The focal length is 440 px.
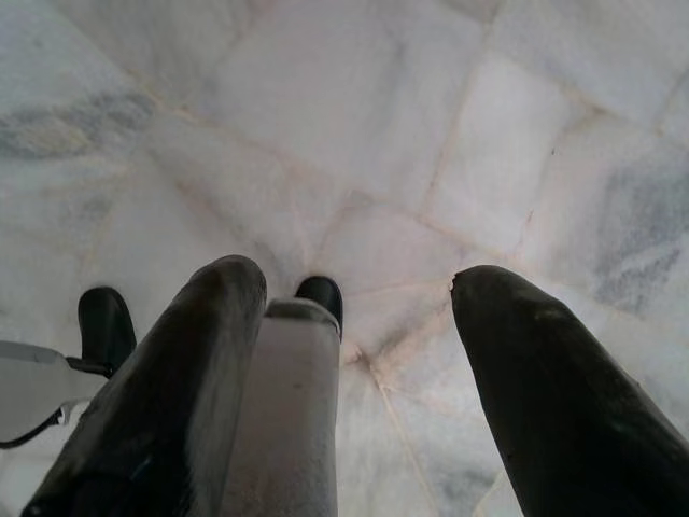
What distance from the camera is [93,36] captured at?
0.631 metres

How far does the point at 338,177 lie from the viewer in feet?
2.081

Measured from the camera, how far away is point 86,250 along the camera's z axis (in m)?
0.643

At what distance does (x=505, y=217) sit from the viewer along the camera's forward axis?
63.8cm

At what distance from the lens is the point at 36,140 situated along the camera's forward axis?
64.1 cm

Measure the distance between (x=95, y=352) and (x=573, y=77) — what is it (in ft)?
2.583

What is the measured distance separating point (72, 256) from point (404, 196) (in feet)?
1.634

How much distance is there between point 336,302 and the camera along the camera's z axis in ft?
2.043

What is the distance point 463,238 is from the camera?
25.19 inches

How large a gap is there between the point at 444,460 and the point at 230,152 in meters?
0.556

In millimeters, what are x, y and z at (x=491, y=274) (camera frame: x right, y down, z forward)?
(31, 4, 92)

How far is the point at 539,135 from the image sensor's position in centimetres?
63.2

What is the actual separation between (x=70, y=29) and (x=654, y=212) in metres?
0.894

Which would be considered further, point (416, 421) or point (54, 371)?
point (416, 421)

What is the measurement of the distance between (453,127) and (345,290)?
285 millimetres

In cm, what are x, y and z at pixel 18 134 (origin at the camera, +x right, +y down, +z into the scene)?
(-47.7, -17.5, 64.1)

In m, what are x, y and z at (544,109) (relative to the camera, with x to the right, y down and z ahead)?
(0.293, -0.210, 0.632)

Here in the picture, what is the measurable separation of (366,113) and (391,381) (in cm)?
39.5

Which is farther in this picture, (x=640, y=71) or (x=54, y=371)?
(x=640, y=71)

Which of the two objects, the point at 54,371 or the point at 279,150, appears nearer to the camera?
the point at 54,371

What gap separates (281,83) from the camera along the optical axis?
24.80 inches
